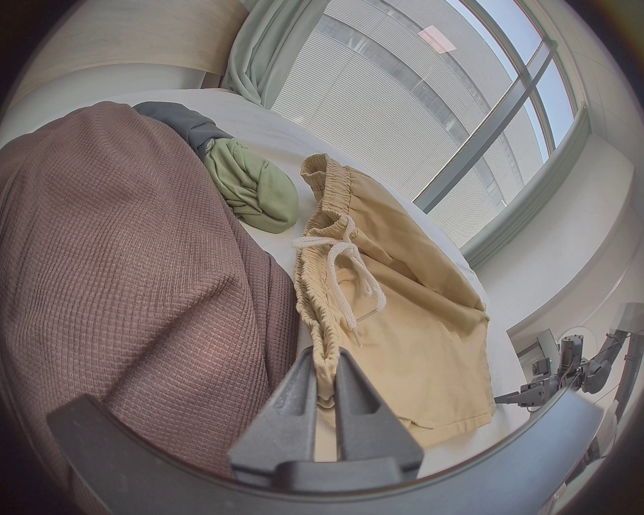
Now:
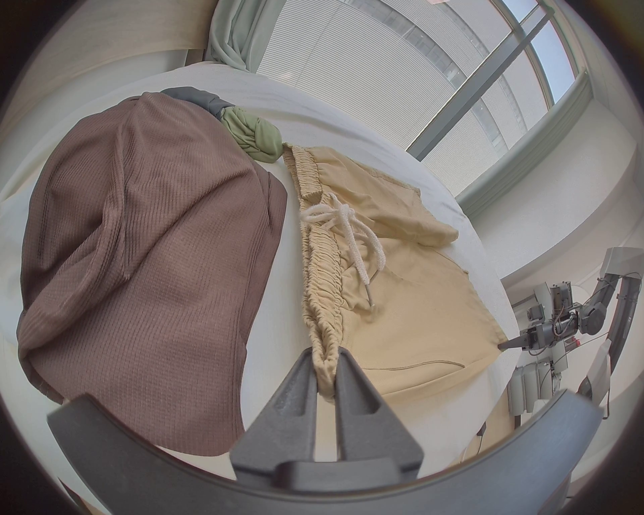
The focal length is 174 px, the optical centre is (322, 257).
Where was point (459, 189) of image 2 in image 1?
[461, 243]
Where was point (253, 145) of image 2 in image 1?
[253, 203]
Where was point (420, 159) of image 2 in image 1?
[425, 212]
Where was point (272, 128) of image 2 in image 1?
[285, 180]
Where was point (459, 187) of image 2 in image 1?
[461, 241]
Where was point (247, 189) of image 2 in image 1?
[225, 323]
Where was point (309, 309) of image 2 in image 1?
moved
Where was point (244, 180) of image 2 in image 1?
[219, 301]
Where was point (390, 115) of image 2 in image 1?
[398, 168]
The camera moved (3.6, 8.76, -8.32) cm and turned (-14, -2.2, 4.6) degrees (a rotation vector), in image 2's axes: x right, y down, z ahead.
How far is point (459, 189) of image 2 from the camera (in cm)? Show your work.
Same point in image 1: (461, 243)
Lens distortion: too large to triangulate
Estimated depth ≈ 142.5 cm
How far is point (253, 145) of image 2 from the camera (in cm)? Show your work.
Same point in image 1: (253, 203)
Lens distortion: too large to triangulate
Estimated depth ≈ 22.6 cm
